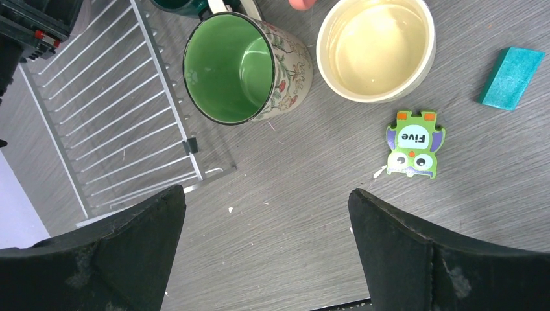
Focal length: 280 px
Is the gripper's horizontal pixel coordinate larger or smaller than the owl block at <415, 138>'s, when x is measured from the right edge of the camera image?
larger

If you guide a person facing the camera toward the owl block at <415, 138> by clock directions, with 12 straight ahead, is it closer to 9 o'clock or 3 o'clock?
9 o'clock

